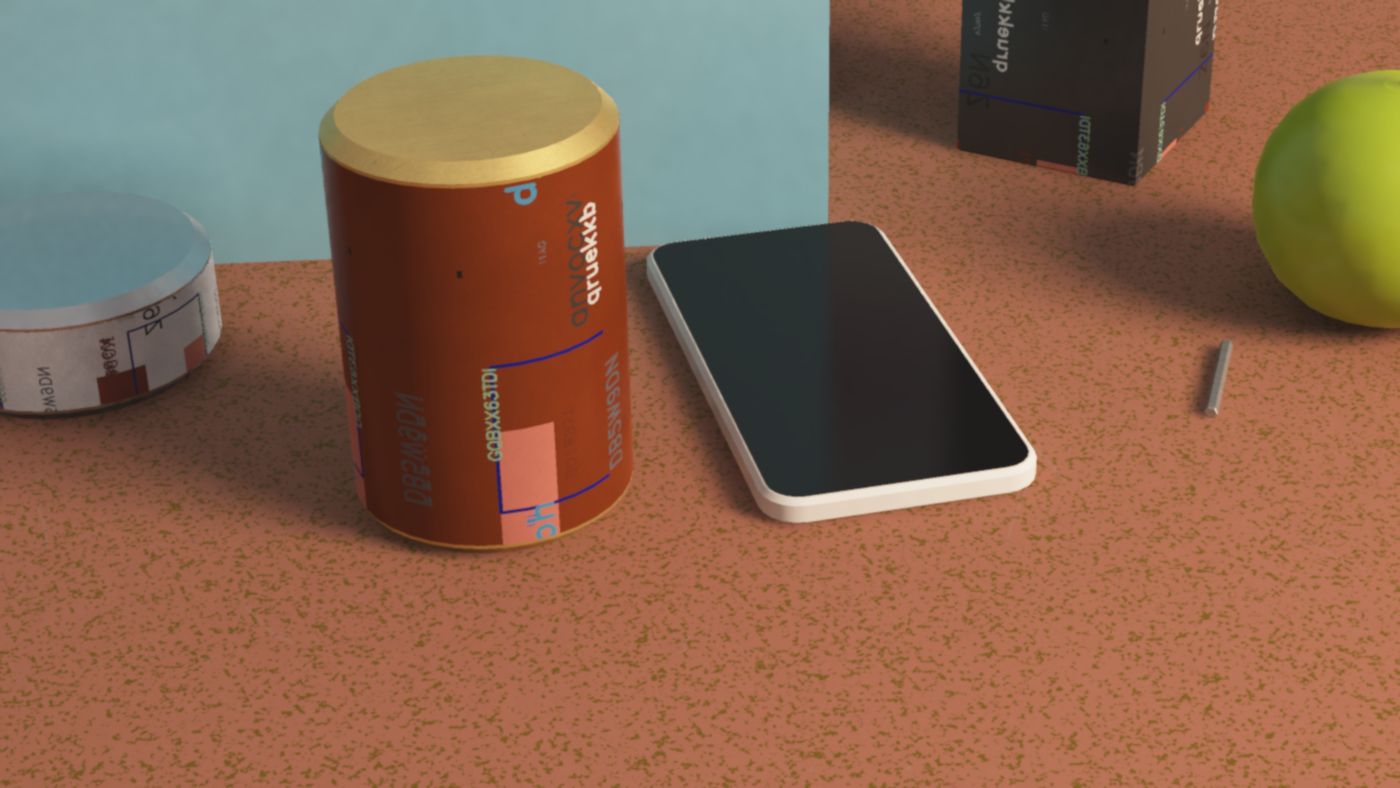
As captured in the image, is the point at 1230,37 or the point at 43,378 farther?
the point at 1230,37

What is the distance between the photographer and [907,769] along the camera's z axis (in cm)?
55.3

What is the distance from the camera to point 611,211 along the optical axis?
23.90 inches

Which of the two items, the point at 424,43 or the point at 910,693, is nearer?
the point at 910,693

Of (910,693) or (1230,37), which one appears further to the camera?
(1230,37)

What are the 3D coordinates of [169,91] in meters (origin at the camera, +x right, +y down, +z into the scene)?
(-0.161, -0.092, 0.751)

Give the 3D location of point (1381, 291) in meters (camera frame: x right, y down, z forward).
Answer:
(0.192, -0.029, 0.695)

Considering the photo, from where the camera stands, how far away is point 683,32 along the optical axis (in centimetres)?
75.0

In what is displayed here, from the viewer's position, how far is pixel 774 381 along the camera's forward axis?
27.20 inches

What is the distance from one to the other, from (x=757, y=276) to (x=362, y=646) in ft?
0.666

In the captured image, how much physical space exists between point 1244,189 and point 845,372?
0.192 metres

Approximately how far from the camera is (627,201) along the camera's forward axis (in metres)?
0.777

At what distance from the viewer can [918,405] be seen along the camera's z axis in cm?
67.8

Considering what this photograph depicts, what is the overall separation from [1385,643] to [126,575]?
0.313 meters

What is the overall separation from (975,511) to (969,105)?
0.747 feet

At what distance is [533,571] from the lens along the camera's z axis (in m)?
0.625

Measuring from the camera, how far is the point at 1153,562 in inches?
24.54

